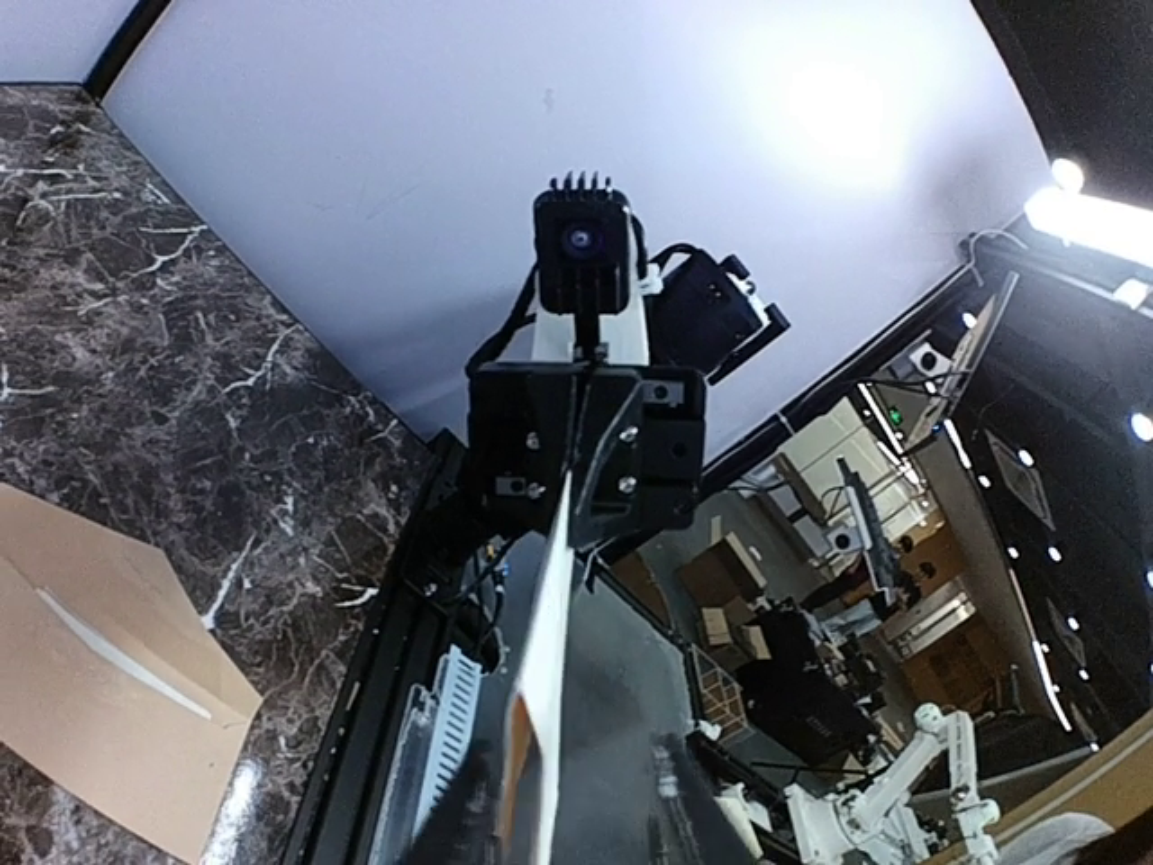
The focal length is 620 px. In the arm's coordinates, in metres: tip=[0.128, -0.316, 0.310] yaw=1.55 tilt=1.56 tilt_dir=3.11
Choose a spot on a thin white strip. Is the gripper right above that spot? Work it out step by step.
Thin white strip: pixel (78, 626)
Where the gripper would land: below the picture
Error right in the picture: about -0.092 m
Error up in the picture: about 0.138 m
Picture right, in the arm's axes = (cos(yaw), sin(yaw)) = (cos(1.55), sin(1.55)) = (0.021, 1.000)
Picture up, in the arm's axes = (-sin(yaw), cos(yaw)) = (-1.000, 0.021)
Move = error right * picture right + error up * picture up = -0.092 * (0.021, 1.000) + 0.138 * (-1.000, 0.021) = (-0.140, -0.089) m
Target = tip + move = (0.128, -0.316) + (-0.140, -0.089) = (-0.012, -0.405) m
Length of the move = sqrt((-0.140)^2 + (-0.089)^2) = 0.166 m
Lined up (within 0.02 m)? 0.166 >= 0.02, so no
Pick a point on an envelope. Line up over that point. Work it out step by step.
Envelope: pixel (127, 703)
Where the gripper would land: below the picture
Error right in the picture: about -0.042 m
Error up in the picture: about 0.118 m
Picture right, in the arm's axes = (cos(yaw), sin(yaw)) = (cos(1.55), sin(1.55)) = (0.021, 1.000)
Picture up, in the arm's axes = (-sin(yaw), cos(yaw)) = (-1.000, 0.021)
Move = error right * picture right + error up * picture up = -0.042 * (0.021, 1.000) + 0.118 * (-1.000, 0.021) = (-0.119, -0.040) m
Target = tip + move = (0.128, -0.316) + (-0.119, -0.040) = (0.009, -0.356) m
Length of the move = sqrt((-0.119)^2 + (-0.040)^2) = 0.126 m
Already lined up (within 0.02 m)? 0.126 >= 0.02, so no
